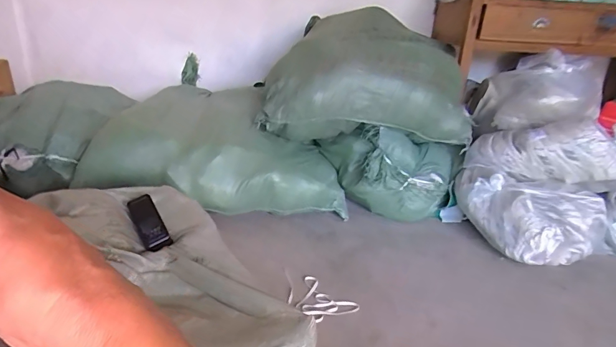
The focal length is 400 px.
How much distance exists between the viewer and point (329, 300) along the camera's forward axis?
1012 mm

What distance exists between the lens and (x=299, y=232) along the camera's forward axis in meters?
1.338

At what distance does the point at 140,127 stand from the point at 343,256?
2.862 ft

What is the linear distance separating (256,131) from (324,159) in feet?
0.934

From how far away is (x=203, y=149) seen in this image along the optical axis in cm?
136.9

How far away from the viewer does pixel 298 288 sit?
41.74 inches

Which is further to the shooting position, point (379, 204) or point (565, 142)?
point (379, 204)

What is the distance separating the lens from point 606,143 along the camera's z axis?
3.993 ft

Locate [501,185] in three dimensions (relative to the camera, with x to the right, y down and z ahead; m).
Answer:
(0.620, 0.041, 1.305)

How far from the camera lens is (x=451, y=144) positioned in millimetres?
1517

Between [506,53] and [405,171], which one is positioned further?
[506,53]

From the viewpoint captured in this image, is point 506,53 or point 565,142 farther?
point 506,53

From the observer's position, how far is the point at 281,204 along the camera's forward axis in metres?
1.370

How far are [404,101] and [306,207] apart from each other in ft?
1.629

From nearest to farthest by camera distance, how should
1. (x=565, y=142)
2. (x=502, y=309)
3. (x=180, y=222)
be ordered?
(x=180, y=222) → (x=502, y=309) → (x=565, y=142)

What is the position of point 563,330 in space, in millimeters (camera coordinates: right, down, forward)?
(610, 376, 967)

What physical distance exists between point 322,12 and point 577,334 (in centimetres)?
161.4

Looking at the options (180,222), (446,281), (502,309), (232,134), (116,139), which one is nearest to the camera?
(180,222)

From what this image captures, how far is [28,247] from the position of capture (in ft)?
0.673

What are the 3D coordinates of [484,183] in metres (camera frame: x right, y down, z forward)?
(0.573, 0.033, 1.319)

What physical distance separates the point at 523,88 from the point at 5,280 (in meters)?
1.569

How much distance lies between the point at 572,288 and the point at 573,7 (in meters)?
0.959

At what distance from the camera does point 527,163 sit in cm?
135.8
